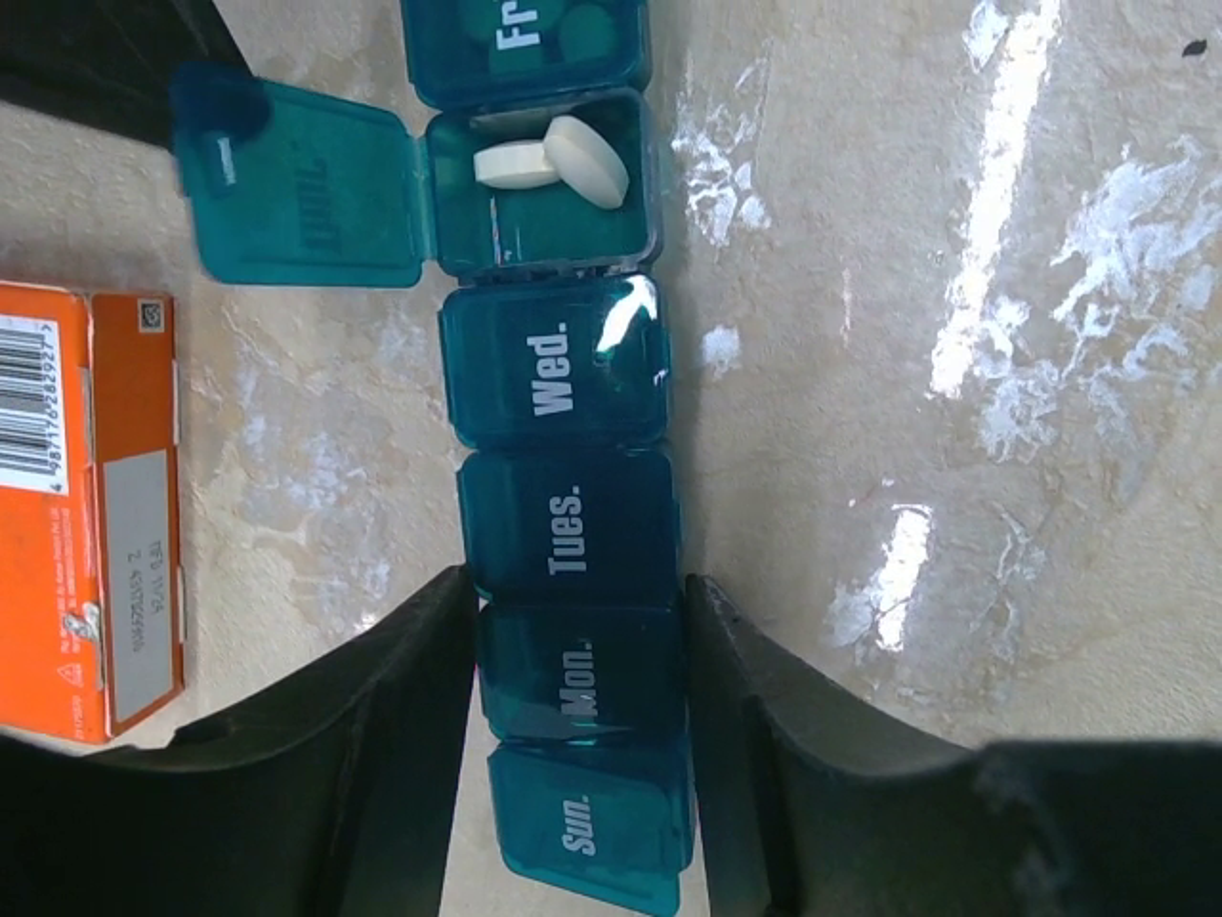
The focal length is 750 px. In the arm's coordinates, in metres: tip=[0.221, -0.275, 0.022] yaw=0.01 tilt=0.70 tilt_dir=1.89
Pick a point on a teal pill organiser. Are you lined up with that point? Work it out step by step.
Teal pill organiser: pixel (562, 362)
Going straight down, the gripper lands at: (582, 587)
Offset right in the image ≈ 0.000 m
Offset up in the image ≈ 0.045 m
Image right, in the arm's axes = (cos(yaw), sin(yaw)) = (cos(0.01), sin(0.01)) = (1.000, 0.010)
Image up, in the arm's axes = (-sin(yaw), cos(yaw)) = (-0.010, 1.000)
Move = offset right · image right + offset up · image up = 0.000 · (1.000, 0.010) + 0.045 · (-0.010, 1.000) = (0.000, 0.045) m
Goal = tip + move = (0.221, -0.275) + (0.000, 0.045) = (0.221, -0.230) m
Length of the move = √(0.000² + 0.045²) = 0.045 m
Lined up (within 0.02 m)? 0.045 ≥ 0.02, so no
